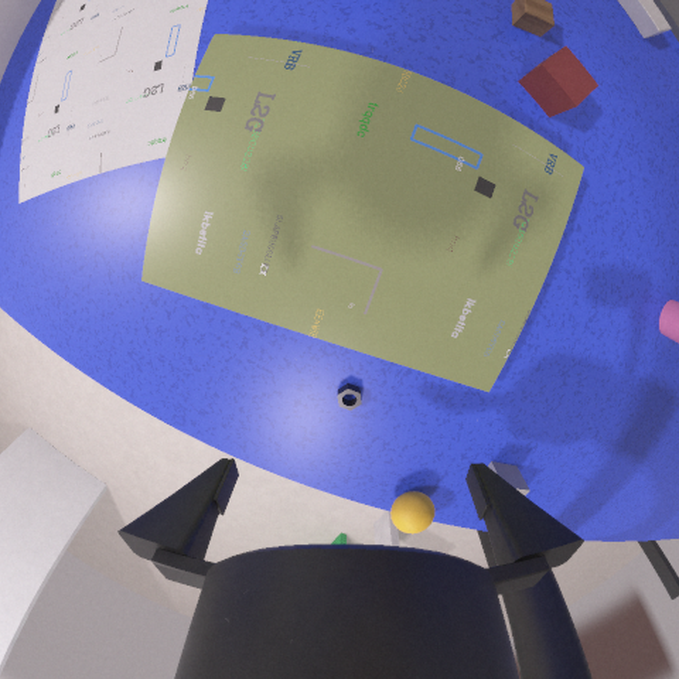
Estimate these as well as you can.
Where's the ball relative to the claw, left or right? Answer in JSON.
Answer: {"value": "right"}
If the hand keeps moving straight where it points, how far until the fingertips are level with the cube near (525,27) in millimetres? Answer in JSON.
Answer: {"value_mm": 105}
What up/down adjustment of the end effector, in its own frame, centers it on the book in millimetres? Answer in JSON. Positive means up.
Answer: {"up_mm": 98}
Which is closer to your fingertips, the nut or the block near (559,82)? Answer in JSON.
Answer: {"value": "nut"}
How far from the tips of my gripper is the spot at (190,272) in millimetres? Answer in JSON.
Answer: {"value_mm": 144}
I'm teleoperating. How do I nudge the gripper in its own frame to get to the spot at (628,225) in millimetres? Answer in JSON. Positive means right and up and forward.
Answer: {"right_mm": 219, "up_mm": 111, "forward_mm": 111}
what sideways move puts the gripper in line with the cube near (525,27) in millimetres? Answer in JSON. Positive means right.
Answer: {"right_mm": 119}
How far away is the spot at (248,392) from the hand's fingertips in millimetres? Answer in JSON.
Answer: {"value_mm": 137}
